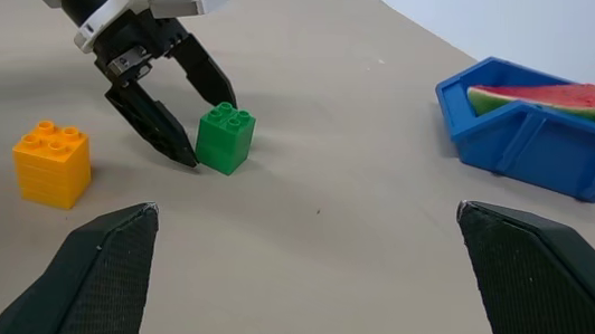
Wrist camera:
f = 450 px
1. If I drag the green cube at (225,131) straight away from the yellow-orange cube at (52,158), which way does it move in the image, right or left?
right
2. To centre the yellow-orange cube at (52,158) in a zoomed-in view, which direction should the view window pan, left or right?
left
